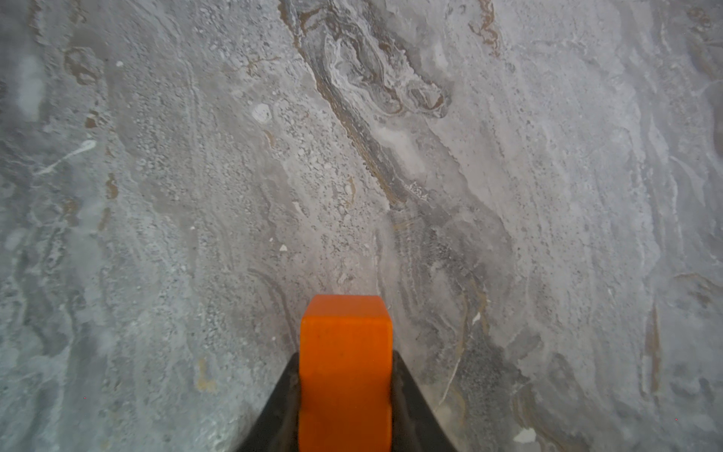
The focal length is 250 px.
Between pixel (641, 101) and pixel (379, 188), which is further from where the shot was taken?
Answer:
pixel (641, 101)
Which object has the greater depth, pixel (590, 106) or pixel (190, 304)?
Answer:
pixel (590, 106)
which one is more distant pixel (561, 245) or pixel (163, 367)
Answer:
pixel (561, 245)
